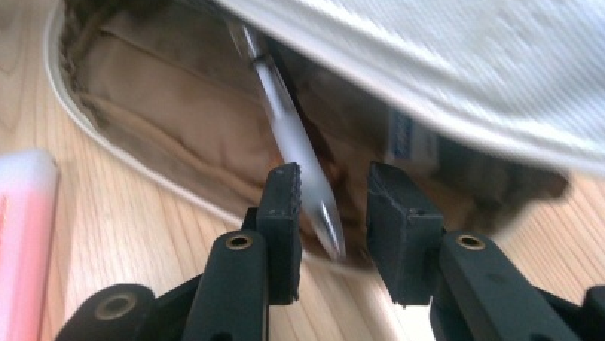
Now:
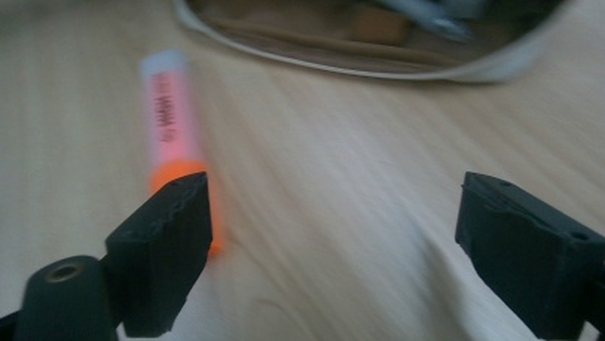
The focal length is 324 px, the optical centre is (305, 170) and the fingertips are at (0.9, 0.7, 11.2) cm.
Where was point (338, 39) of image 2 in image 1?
[240, 180]
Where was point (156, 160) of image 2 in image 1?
out of view
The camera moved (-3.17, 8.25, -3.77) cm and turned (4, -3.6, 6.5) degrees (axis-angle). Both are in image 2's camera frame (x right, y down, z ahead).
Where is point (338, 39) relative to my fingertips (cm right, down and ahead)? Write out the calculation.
Same point in image 1: (240, 180)
Lens distortion: small
Without the rotation = (240, 180) rotated by (-4, 3.6, -6.5) degrees = (263, 209)
Parallax in y = 209 - 39 = 170 px
Pixels from centre = 209 - 170 = 39 px
Depth = (focal length × move down - pixels from centre × move ahead) / parallax = (324 × 8.25 - 39 × (-3.77)) / 170 = (2673 - (-147.03)) / 170 = 2820.03 / 170 = 16.6 cm
Right of the camera = (x - centre x) × depth / focal length = (338 - 305) × 16.6 / 324 = 1.7 cm
Down from the camera = (y - centre y) × depth / focal length = (39 - 170) × 16.6 / 324 = -6.7 cm
From the fingertips = (right, down, depth) - fingertips = (1.7, -6.7, 16.6) - (0.9, 0.7, 11.2) = (0.8, -7.4, 5.4) cm
Would the fingertips close on that exact spot? no
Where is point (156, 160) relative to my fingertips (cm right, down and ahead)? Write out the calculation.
Same point in image 1: out of view, so can't triangulate
Depth by eye ≈ 14.3 cm
Right of the camera = (x - centre x) × depth / focal length = (156 - 305) × 14.3 / 324 = -6.6 cm
Down from the camera = (y - centre y) × depth / focal length = (160 - 170) × 14.3 / 324 = -0.4 cm
From the fingertips = (right, down, depth) - fingertips = (-6.6, -0.4, 14.3) - (0.9, 0.7, 11.2) = (-7.5, -1.1, 3.1) cm
Would the fingertips close on that exact spot? no
